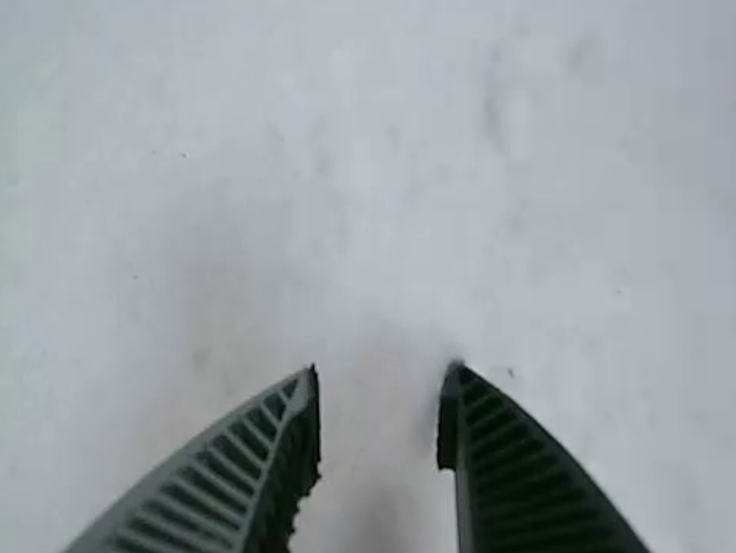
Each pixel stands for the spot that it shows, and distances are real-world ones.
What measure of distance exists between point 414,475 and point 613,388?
44 mm

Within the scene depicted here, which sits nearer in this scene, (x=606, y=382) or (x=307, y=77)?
(x=606, y=382)

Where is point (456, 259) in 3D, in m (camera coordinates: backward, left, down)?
(-0.156, -0.019, -0.004)

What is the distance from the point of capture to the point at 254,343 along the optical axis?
0.545 feet

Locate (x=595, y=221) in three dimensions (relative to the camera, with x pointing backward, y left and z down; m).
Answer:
(-0.149, -0.047, -0.011)

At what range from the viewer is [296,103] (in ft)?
0.574

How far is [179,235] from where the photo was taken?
0.178m

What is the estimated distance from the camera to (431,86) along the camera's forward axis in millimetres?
165

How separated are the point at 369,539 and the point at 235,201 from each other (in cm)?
8.4

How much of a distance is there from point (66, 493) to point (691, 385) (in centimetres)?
14.4

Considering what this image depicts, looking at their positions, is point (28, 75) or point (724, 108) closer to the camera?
point (724, 108)

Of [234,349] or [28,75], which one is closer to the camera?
[234,349]

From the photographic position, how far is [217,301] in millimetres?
171

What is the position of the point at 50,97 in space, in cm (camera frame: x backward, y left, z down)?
(-20.0, 9.2, -5.2)

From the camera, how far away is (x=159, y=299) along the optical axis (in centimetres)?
17.7

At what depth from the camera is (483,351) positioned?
0.493 ft

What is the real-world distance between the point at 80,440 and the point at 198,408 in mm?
34

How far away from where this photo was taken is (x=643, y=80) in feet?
0.500

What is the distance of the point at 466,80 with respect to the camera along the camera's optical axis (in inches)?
6.42

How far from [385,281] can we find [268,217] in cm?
3.4
